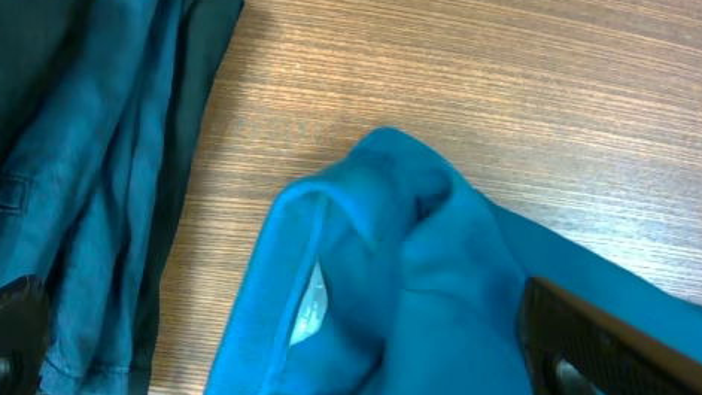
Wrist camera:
Q: How far in front of the end effector tip, along its axis, is the blue fabric seen at x=427, y=255? Round it. Write numbers in words.
A: Five inches.
Q: Which way, up or down in its own camera frame, should the end effector shift to point directly at the small label seen at x=310, y=313?
A: Down.
Q: The small label seen at x=310, y=313: still ahead of the fingertips after they advance 6 inches in the direction they face? (yes/no)
A: No.
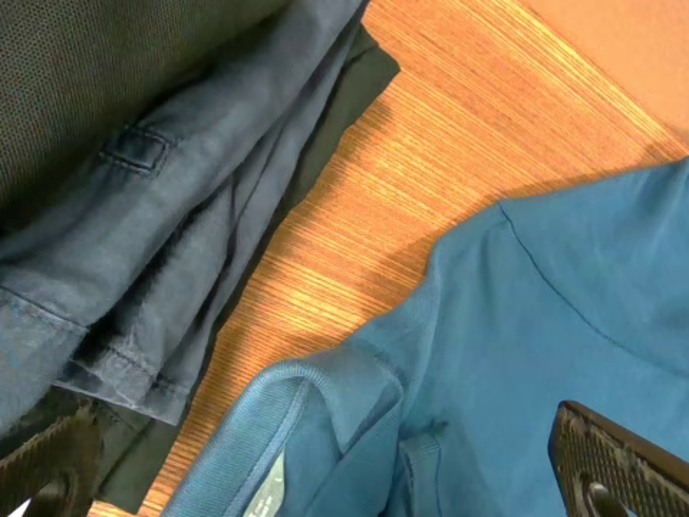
Q: How far in front of the end effector tip, along its axis, is the blue cloth seen at x=576, y=303? Round it. Write numbers in words.
A: Eight inches.
Q: Which way, up or down in its own camera frame, should the end effector shift to point directly at the small pale label seen at x=269, y=494?
A: Down.
Q: The small pale label seen at x=269, y=494: still ahead of the fingertips after they advance 8.4 inches in the direction they face? (yes/no)
A: No.
